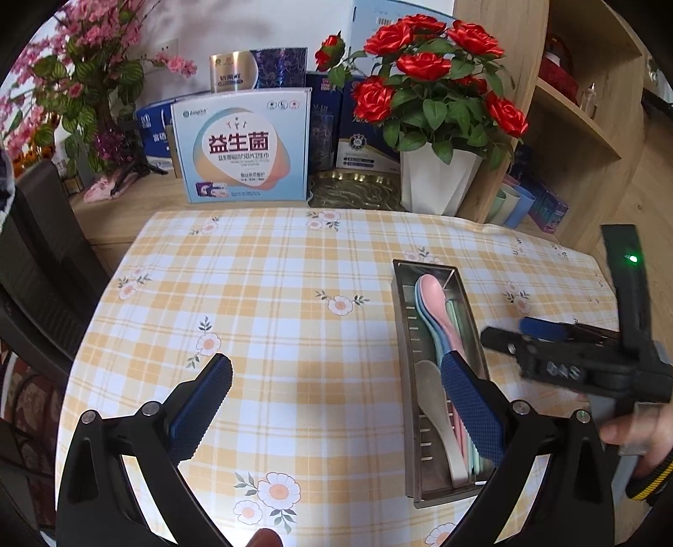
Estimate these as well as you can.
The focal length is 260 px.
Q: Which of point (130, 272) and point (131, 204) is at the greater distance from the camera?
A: Point (131, 204)
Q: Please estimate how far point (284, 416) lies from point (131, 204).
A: 65.4 cm
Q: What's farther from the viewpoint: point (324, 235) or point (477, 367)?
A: Point (324, 235)
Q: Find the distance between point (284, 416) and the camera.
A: 22.6 cm
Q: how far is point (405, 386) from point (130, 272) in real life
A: 42.7 cm
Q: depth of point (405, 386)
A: 24.2 cm
